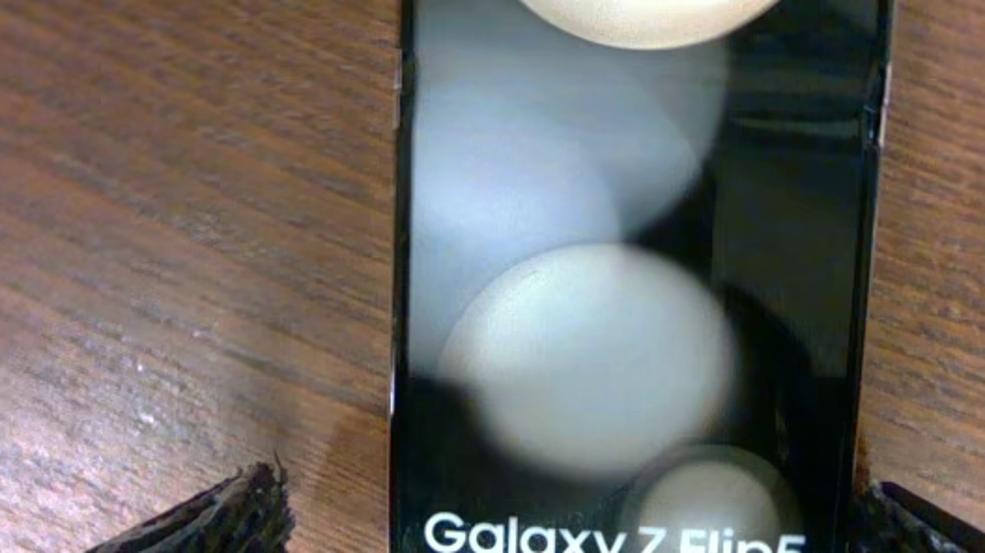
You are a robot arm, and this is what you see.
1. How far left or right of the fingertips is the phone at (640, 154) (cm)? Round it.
Around 1 cm to the right.
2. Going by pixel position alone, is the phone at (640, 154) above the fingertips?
Yes.
